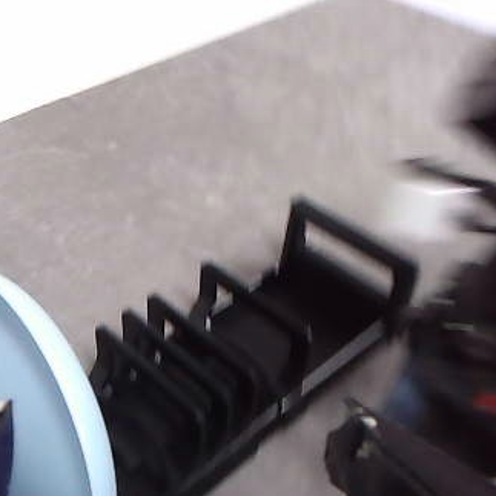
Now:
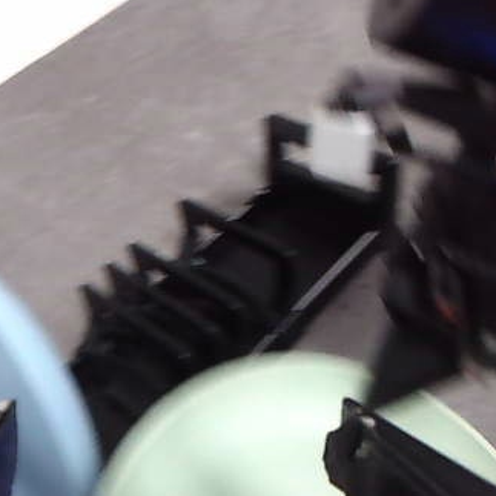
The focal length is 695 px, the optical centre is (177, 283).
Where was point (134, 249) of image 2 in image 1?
[151, 299]
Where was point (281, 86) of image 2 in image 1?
[298, 171]
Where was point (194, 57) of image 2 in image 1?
[217, 127]
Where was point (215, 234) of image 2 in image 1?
[229, 299]
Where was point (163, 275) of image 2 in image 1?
[174, 330]
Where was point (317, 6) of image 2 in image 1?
[338, 104]
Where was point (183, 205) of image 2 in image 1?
[204, 265]
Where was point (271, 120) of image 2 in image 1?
[297, 200]
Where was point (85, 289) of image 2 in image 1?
[98, 329]
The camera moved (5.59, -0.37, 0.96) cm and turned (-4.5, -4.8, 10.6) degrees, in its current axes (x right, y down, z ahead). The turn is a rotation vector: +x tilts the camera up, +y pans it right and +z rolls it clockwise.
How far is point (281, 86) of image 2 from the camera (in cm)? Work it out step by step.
Match in image 1: (298, 171)
Lens distortion: small
Without the rotation = (298, 171) rotated by (4.5, 4.8, -10.6) degrees = (333, 85)
Shift in x = 333 - 281 = 52 px
Pixels from centre = 333 - 177 = 156 px
Depth = (focal length * move right - pixels from centre * move ahead) / shift = (695 * 5.59 - 156 * 0.96) / 52 = (3885.05 - 149.76) / 52 = 3735.29 / 52 = 71.8 cm
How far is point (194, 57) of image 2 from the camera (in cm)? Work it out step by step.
Match in image 1: (217, 127)
Lens distortion: small
Without the rotation = (217, 127) rotated by (4.5, 4.8, -10.6) degrees = (242, 57)
Shift in x = 242 - 194 = 48 px
Pixels from centre = 242 - 177 = 65 px
Depth = (focal length * move right - pixels from centre * move ahead) / shift = (695 * 5.59 - 65 * 0.96) / 48 = (3885.05 - 62.4) / 48 = 3822.65 / 48 = 79.6 cm
